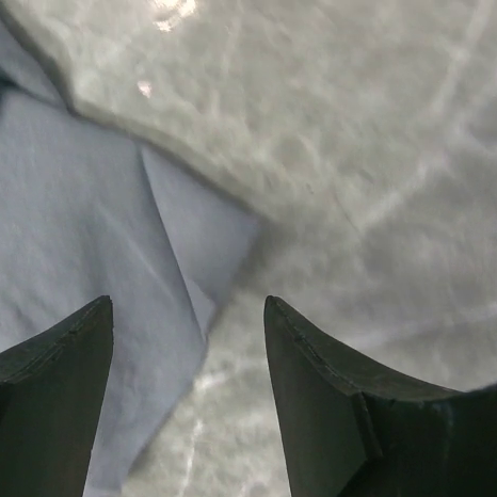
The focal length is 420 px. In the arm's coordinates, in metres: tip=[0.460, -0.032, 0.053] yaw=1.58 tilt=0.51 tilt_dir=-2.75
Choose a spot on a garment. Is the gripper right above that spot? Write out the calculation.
Garment: at (7, 210)
Where the gripper would land: (208, 263)
Offset right in the picture ≈ -0.095 m
Offset up in the picture ≈ 0.018 m
Picture right, in the arm's axes = (cos(yaw), sin(yaw)) = (cos(1.58), sin(1.58)) = (-0.009, 1.000)
Picture up, in the arm's axes = (-sin(yaw), cos(yaw)) = (-1.000, -0.009)
Move = offset right × picture right + offset up × picture up = -0.095 × (-0.009, 1.000) + 0.018 × (-1.000, -0.009) = (-0.017, -0.095) m
Goal = tip + move = (0.460, -0.032) + (-0.017, -0.095) = (0.443, -0.127) m
Distance to move = √((-0.017)² + (-0.095)²) = 0.097 m
Lined up (within 0.02 m)? 0.097 ≥ 0.02, so no
